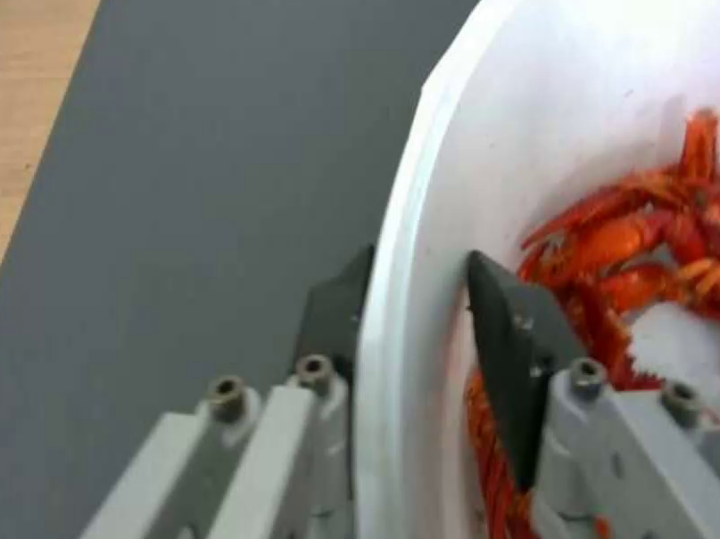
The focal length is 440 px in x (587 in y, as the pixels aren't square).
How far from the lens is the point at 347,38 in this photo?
263 millimetres

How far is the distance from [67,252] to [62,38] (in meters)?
0.14

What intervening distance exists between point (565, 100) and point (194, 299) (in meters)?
0.17

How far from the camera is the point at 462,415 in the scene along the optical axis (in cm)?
13.9

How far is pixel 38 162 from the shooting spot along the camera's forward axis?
239mm

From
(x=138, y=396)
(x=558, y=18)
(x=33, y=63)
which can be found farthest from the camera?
(x=33, y=63)

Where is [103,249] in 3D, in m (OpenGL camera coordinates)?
(-0.120, 0.007, -0.211)

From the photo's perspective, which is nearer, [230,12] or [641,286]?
[641,286]

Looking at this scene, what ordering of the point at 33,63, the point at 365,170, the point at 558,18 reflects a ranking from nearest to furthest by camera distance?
the point at 558,18
the point at 365,170
the point at 33,63

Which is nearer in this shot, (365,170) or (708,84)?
(708,84)

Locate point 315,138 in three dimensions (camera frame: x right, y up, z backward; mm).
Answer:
(-23, 51, -231)

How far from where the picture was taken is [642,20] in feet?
0.50

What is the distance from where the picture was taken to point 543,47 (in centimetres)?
14.4

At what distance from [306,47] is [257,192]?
0.08 meters

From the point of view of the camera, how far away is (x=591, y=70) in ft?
0.51

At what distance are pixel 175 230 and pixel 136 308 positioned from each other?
0.111 ft

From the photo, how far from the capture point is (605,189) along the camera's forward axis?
17.6cm

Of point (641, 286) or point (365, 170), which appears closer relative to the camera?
point (641, 286)

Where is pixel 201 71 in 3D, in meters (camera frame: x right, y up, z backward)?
(-0.092, 0.087, -0.262)

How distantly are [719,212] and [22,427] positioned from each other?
28.0cm

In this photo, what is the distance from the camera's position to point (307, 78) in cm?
25.1

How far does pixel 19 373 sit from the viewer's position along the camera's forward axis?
18.5cm

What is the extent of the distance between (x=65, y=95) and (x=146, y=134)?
0.06 metres
